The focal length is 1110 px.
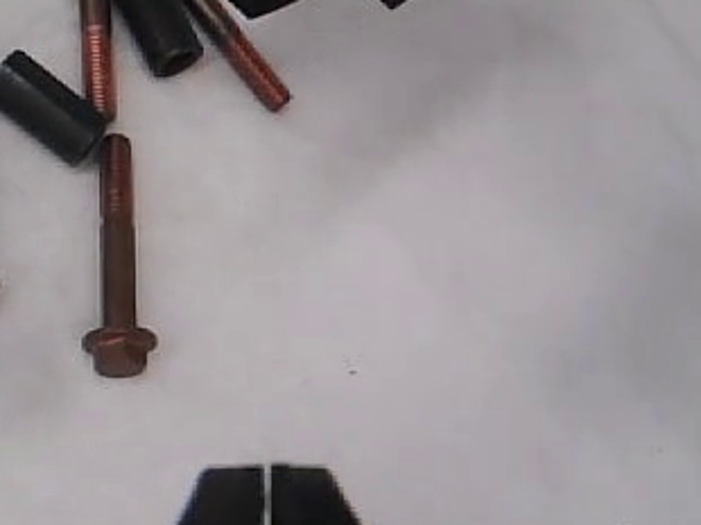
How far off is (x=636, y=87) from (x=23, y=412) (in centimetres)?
26.5

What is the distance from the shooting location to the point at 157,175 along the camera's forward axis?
0.325m

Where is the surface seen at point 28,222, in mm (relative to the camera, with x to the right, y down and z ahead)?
(-89, -11, 301)

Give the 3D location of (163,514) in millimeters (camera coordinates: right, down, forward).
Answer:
(-49, 67, 293)

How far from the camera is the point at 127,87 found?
0.330 m

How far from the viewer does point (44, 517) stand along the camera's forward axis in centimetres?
27.7

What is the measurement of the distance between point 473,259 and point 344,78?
0.073 m

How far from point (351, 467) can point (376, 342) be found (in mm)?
40

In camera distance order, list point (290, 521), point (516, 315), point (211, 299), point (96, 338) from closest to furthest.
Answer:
point (290, 521) → point (96, 338) → point (211, 299) → point (516, 315)

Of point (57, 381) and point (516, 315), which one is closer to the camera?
point (57, 381)

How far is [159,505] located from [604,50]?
24.8cm

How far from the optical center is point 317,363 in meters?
0.329

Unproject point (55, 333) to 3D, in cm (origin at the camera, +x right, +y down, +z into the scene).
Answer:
(-7.9, 1.9, 29.5)

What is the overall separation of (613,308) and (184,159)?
158 mm

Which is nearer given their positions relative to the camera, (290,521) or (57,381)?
(290,521)

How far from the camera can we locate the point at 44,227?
302mm

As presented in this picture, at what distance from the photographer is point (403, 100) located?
379 mm

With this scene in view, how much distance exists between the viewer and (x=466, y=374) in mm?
353

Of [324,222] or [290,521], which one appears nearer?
[290,521]

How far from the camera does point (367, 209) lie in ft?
1.170

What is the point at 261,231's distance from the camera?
33.5cm

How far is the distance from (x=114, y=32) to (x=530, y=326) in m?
0.163

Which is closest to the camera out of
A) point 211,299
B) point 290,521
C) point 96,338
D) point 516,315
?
point 290,521
